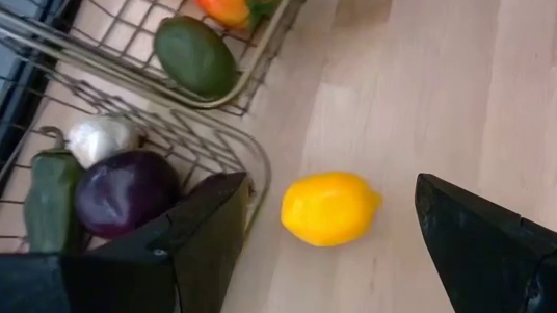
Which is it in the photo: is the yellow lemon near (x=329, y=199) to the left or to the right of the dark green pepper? right
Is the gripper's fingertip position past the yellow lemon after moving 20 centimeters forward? Yes
